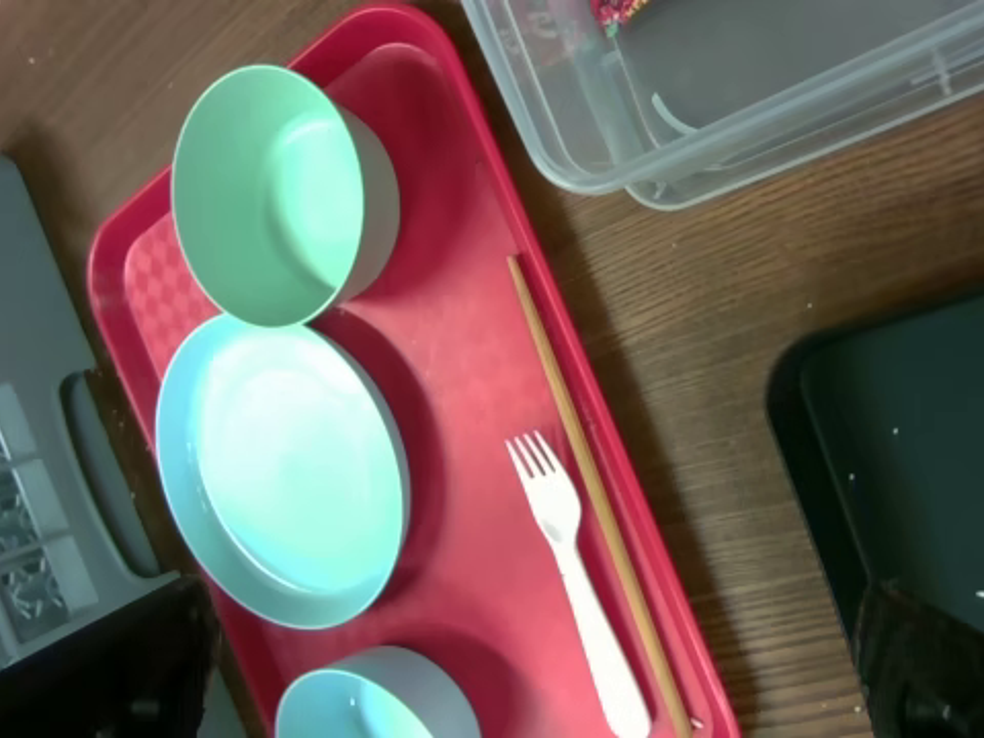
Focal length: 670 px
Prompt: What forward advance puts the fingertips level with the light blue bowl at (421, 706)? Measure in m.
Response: 0.160 metres.

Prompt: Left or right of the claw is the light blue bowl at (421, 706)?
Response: Left.

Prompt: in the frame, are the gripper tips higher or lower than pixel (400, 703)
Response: Higher.

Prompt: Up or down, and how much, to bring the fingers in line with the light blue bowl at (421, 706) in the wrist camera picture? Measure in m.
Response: Down by 0.222 metres.

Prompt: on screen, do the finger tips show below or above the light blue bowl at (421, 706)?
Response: Above.

